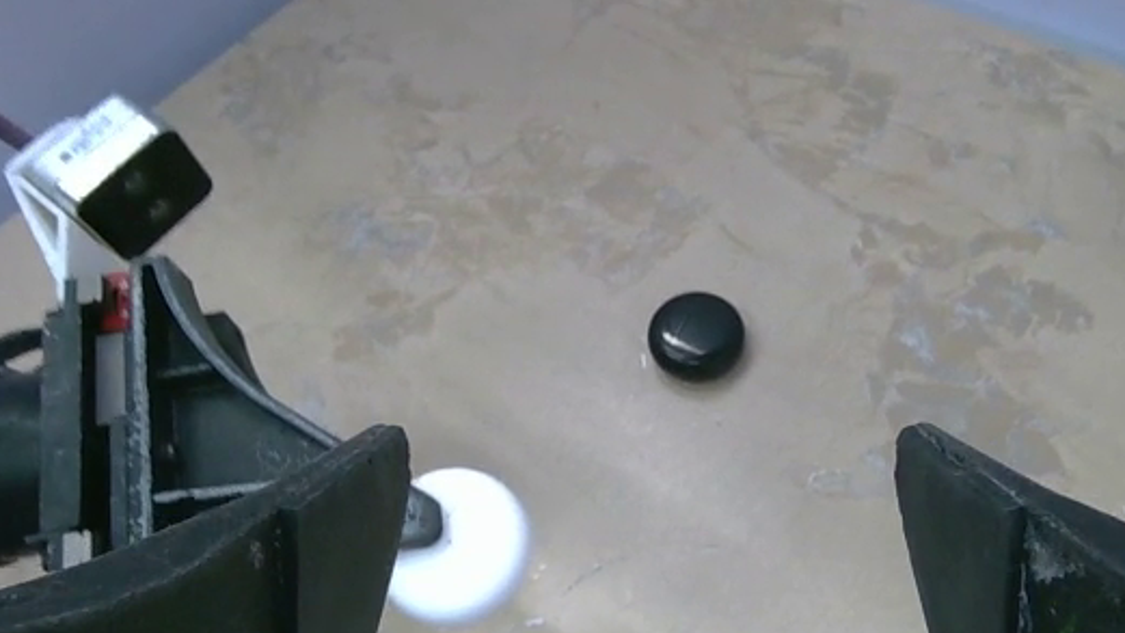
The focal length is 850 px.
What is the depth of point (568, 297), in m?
0.468
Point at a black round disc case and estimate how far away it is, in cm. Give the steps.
Position in the image: (698, 329)
Edges: (648, 337), (743, 337)
Apparent size = 743 - 648 = 95 px
True size ~ 4.8 cm
Distance from the camera = focal length * true size / apparent size = 850 * 4.8 / 95 = 42.9 cm
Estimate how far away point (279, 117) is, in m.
0.575
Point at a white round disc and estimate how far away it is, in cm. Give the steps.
Position in the image: (454, 580)
Edges: (445, 624), (483, 473)
Apparent size = sqrt((483 - 445)**2 + (624 - 473)**2) = 156 px
True size ~ 4.7 cm
Distance from the camera = focal length * true size / apparent size = 850 * 4.7 / 156 = 25.6 cm
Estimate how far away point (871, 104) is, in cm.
52.1
